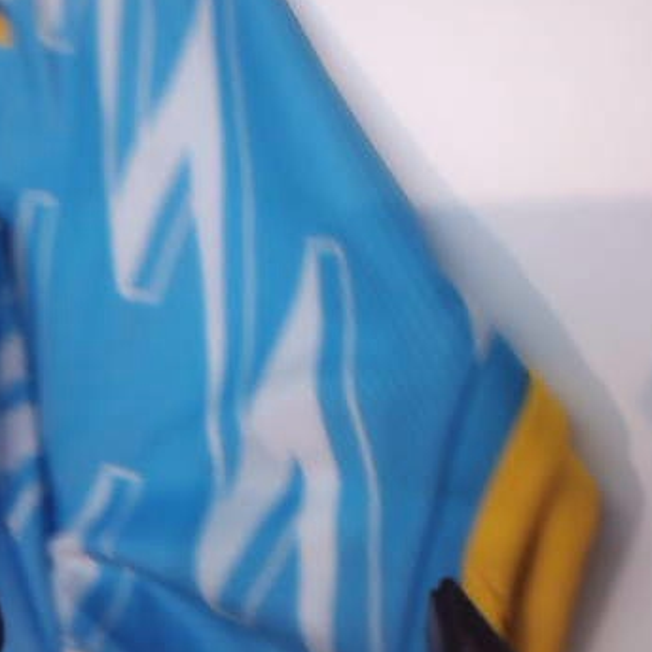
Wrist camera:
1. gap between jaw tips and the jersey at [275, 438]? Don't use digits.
One hundred nineteen millimetres
